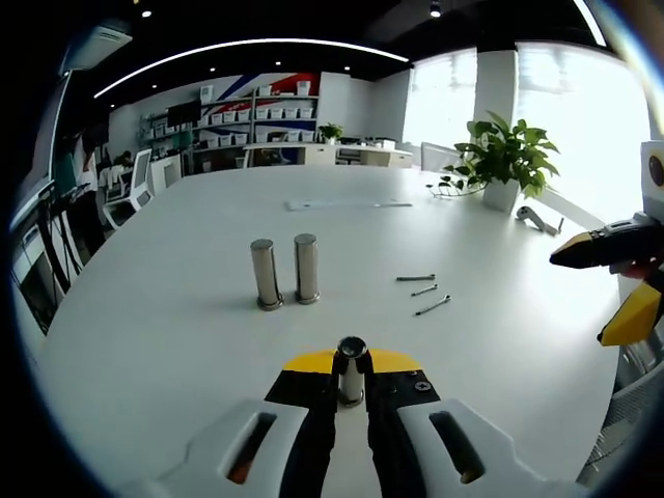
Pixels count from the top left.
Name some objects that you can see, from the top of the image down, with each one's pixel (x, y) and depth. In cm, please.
white storage bin: [275, 113]; 401.9 cm
white storage bin: [228, 116]; 375.7 cm
green potted plant: [331, 132]; 290.5 cm
white storage bin: [292, 136]; 431.0 cm
white storage bin: [259, 137]; 424.1 cm
white desk: [309, 154]; 259.6 cm
green potted plant: [502, 161]; 53.6 cm

